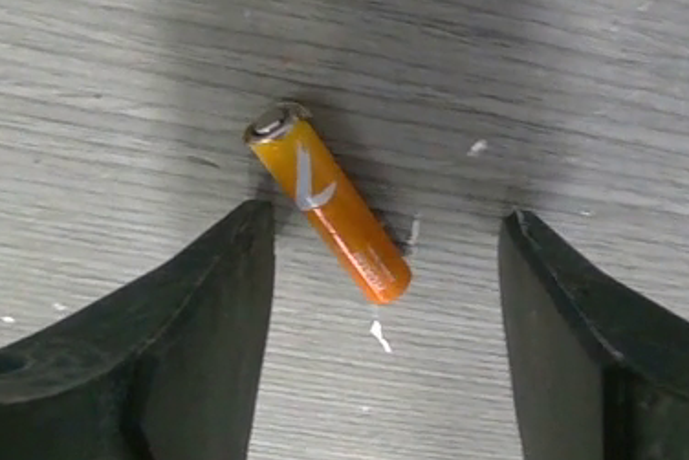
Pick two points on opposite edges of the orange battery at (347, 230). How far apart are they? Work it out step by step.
Real size ≈ 4.4 cm
Edge pixels: (266, 113), (395, 300)
Apparent size = sqrt((395 - 266)^2 + (300 - 113)^2) = 227 px
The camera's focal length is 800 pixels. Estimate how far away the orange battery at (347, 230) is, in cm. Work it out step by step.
Depth = focal length * real size / apparent size = 800 * 4.4 / 227 = 15.5 cm
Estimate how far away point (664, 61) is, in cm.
13.6
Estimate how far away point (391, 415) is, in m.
0.182
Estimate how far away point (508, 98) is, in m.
0.139
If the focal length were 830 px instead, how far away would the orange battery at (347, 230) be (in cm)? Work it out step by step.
Depth = focal length * real size / apparent size = 830 * 4.4 / 227 = 16.1 cm
